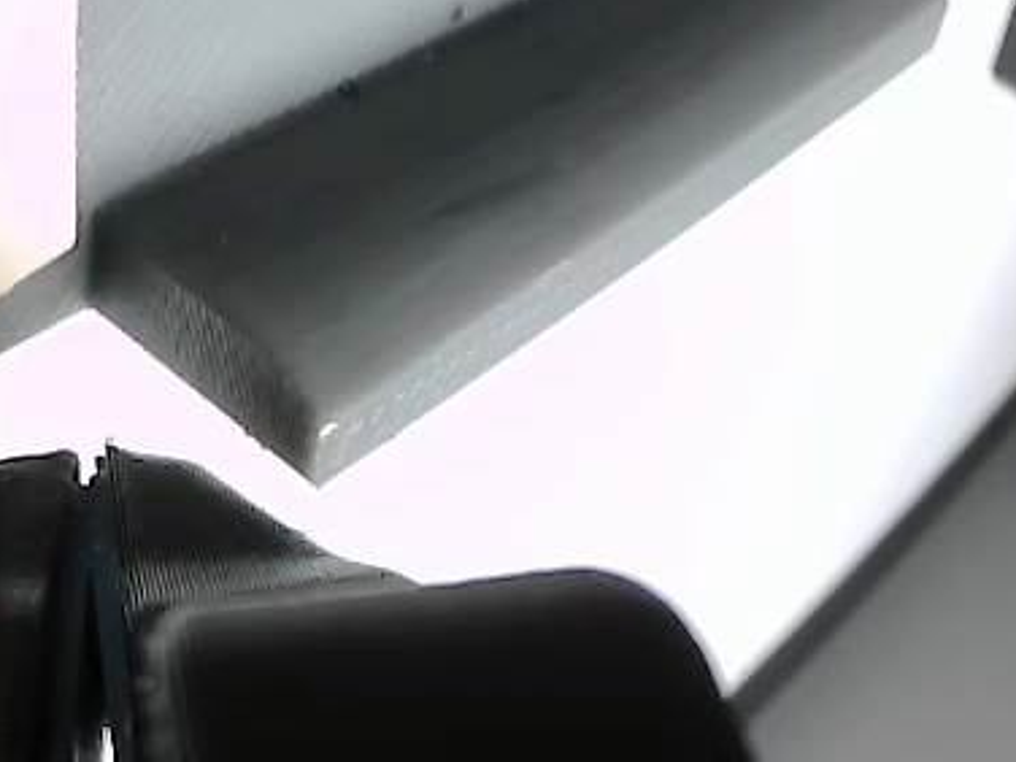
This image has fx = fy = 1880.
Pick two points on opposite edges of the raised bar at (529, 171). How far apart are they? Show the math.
Real size ≈ 2.3 cm
Edge pixels: (441, 38), (606, 285)
Apparent size = √((606 - 441)² + (285 - 38)²) = 297 px
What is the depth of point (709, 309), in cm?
39.2
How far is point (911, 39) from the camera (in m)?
0.162
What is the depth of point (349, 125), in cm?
13.1
